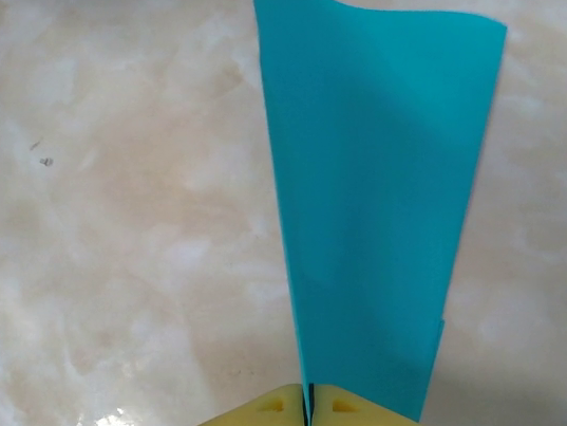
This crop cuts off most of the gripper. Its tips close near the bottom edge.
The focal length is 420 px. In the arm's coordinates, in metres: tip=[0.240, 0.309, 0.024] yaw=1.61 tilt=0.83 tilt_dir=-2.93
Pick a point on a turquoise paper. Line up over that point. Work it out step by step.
Turquoise paper: pixel (378, 97)
Going straight down, the gripper lands at: (320, 407)
Gap right in the picture ≈ 0.022 m
Gap up in the picture ≈ 0.091 m
Picture right, in the arm's axes = (cos(yaw), sin(yaw)) = (cos(1.61), sin(1.61)) = (-0.039, 0.999)
Picture up, in the arm's axes = (-sin(yaw), cos(yaw)) = (-0.999, -0.039)
Move = gap right × picture right + gap up × picture up = 0.022 × (-0.039, 0.999) + 0.091 × (-0.999, -0.039) = (-0.092, 0.018) m
New position = tip + move = (0.240, 0.309) + (-0.092, 0.018) = (0.148, 0.327) m
Distance to move = √((-0.092)² + 0.018²) = 0.094 m
Already lined up (within 0.02 m)? 0.094 ≥ 0.02, so no
